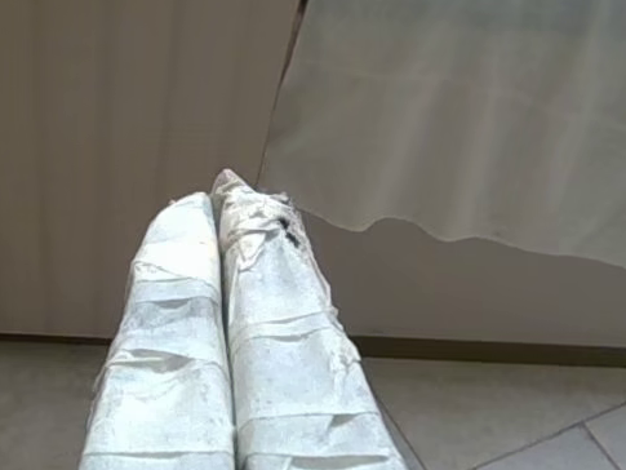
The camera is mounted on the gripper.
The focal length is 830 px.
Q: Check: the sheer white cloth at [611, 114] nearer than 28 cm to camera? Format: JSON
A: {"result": false}
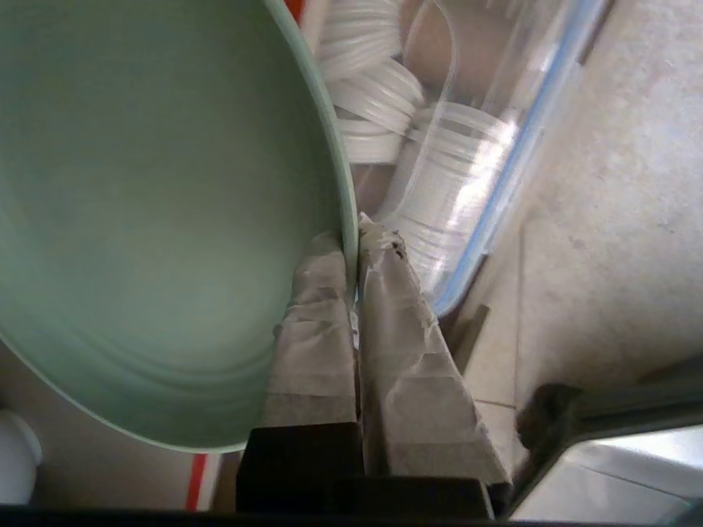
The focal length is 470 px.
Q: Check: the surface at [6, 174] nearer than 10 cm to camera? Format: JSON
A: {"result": false}
